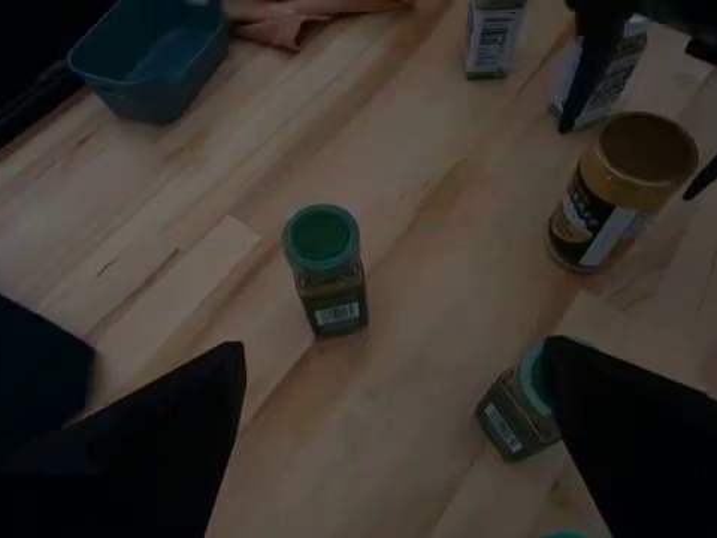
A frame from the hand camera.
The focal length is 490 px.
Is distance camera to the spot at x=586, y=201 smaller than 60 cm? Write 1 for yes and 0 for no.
1
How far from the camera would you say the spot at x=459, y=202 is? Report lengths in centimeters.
41.4 cm
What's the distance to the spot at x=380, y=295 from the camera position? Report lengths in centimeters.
37.8 cm
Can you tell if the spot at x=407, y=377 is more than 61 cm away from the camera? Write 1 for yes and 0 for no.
0
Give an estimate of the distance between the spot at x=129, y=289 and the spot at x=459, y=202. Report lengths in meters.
0.284 m
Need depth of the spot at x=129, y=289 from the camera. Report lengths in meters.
0.393 m
